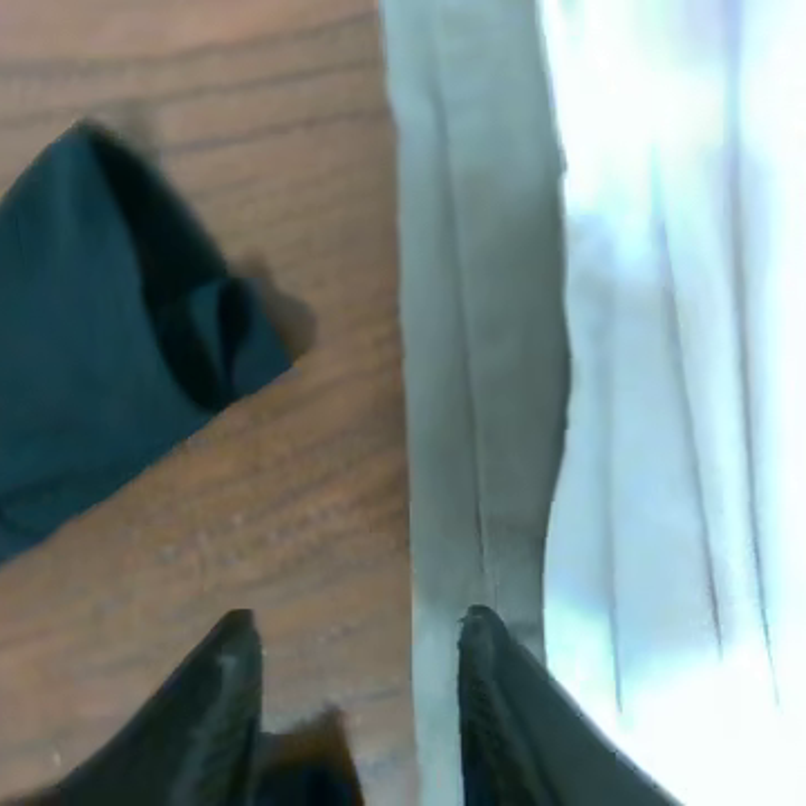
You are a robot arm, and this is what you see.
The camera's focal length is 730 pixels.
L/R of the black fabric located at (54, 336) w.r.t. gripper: left
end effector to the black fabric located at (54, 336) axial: 92 millimetres
